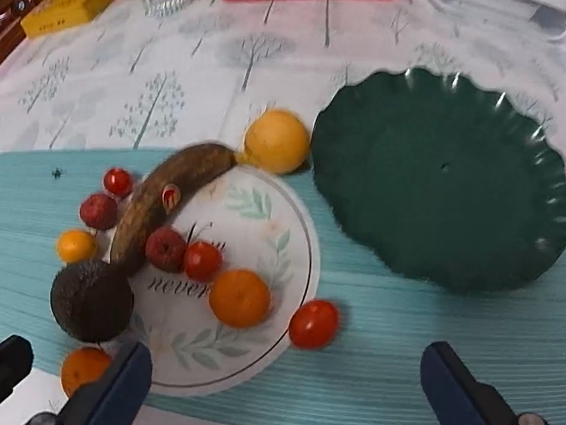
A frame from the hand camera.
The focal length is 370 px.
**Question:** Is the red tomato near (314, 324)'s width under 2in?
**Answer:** Yes

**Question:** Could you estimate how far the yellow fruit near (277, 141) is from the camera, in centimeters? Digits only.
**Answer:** 28

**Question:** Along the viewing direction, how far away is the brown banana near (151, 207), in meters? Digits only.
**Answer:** 0.28

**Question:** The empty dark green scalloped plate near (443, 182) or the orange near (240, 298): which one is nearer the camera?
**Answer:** orange

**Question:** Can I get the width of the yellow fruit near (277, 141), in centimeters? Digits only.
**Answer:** 5

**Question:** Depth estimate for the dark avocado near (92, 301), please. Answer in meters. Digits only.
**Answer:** 0.22

